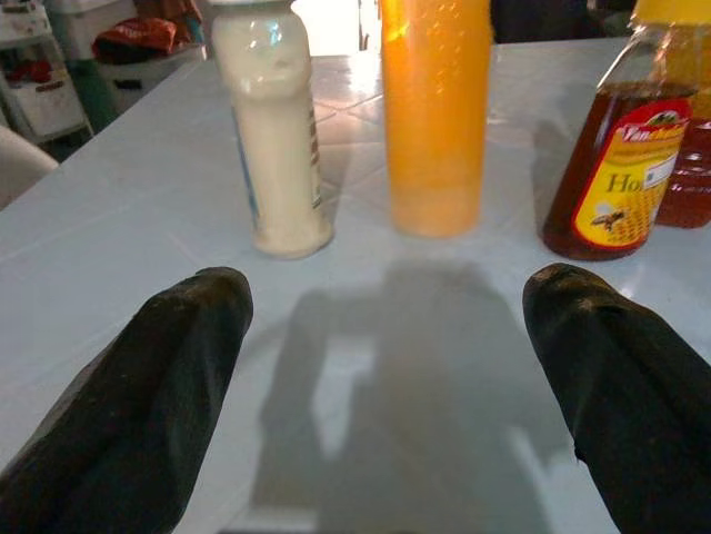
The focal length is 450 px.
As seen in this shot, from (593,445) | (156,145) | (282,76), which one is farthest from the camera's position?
(156,145)

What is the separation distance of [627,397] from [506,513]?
0.088 m

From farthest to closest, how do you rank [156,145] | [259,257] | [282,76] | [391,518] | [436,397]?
[156,145]
[259,257]
[282,76]
[436,397]
[391,518]

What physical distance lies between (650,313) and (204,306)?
0.248ft

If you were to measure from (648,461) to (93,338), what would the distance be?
21.7 centimetres

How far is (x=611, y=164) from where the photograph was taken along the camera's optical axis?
0.205m

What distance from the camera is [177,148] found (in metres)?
0.409

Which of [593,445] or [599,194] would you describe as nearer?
[593,445]

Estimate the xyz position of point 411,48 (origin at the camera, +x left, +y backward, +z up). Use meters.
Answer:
(-0.023, -0.208, 0.099)

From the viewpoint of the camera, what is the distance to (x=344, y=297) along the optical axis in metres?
0.222

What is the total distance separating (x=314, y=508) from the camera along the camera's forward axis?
0.140m

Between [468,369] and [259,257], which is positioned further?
[259,257]

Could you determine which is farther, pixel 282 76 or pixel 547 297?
pixel 282 76

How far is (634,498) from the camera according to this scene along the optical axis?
6.6 cm

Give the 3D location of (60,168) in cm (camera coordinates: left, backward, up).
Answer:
(26.0, -38.9, 8.3)

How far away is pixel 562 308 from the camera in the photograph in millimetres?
85

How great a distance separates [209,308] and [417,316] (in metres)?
0.139

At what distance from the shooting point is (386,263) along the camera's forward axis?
245mm

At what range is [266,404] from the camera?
0.172m

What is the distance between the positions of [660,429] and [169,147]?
43.3 centimetres

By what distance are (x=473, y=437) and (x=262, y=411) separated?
77 mm

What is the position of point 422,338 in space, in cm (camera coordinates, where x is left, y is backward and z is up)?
(-2.7, -19.7, -3.2)

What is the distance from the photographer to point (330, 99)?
50.8 cm
